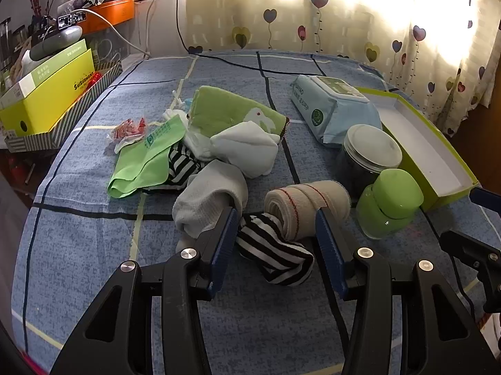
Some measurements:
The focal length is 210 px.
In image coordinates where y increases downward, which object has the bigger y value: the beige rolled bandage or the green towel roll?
The beige rolled bandage.
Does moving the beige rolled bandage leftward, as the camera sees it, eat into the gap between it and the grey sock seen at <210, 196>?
Yes.
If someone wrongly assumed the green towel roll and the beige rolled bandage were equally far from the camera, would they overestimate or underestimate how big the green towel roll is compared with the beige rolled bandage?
Underestimate.
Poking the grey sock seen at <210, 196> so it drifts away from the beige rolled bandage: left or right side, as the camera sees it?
Right.
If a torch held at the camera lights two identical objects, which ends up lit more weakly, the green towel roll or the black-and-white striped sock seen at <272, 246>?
The green towel roll.
